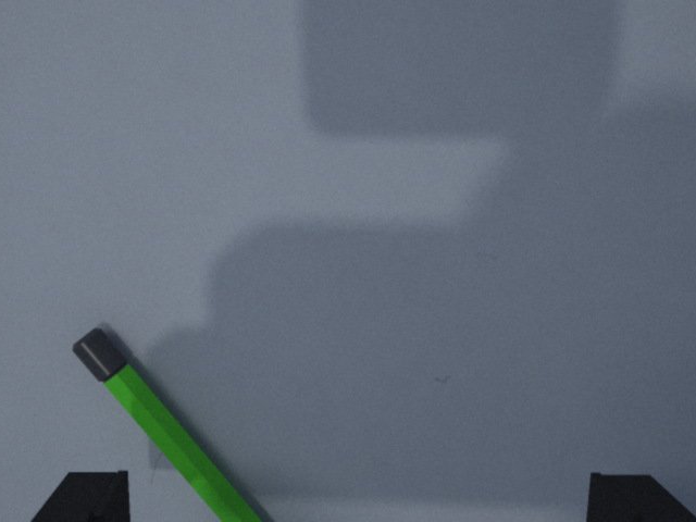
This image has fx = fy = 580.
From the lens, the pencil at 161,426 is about 0.136m away.
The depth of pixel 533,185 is 0.133m.
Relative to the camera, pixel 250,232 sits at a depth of 0.134m.
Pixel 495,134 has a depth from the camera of 0.131m.
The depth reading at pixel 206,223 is 0.134m.
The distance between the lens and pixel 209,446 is 0.145m.
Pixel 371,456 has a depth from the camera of 0.146m.
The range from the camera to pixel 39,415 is 0.143m.
